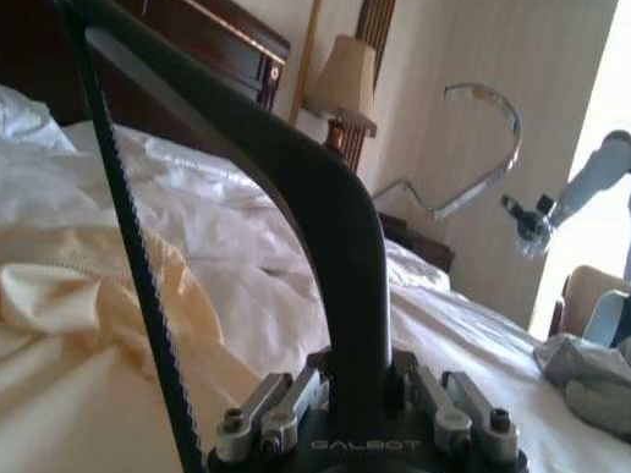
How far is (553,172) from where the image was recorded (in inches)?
109.80

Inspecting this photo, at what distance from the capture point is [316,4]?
2.185 meters

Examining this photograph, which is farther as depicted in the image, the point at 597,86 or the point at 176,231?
the point at 597,86

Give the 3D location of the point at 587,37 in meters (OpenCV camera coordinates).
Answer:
(1.966, -1.080, 2.763)

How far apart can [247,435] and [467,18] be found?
12.263ft

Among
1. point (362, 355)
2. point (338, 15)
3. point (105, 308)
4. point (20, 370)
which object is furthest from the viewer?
point (338, 15)

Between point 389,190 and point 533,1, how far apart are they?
5.179 ft

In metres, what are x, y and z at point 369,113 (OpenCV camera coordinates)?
(0.296, -0.500, 2.131)

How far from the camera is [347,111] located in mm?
2081

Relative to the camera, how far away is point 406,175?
3.323m

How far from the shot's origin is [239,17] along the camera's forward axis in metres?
1.831

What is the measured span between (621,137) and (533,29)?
81.25 inches

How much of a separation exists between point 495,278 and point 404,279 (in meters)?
2.079

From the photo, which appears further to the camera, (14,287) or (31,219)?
(31,219)

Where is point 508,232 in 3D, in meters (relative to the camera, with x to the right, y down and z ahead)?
(1.452, -0.021, 2.925)

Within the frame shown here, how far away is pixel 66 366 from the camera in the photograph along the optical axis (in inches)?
12.55

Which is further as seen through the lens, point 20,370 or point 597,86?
point 597,86

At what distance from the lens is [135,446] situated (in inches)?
10.24

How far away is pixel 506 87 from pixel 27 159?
321.6 cm

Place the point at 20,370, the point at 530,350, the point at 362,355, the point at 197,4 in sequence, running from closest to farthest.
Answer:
the point at 362,355 < the point at 20,370 < the point at 530,350 < the point at 197,4

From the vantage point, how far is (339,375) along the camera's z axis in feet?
0.586

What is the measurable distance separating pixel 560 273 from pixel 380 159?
5.047 feet

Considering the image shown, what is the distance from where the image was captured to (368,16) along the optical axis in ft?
8.238
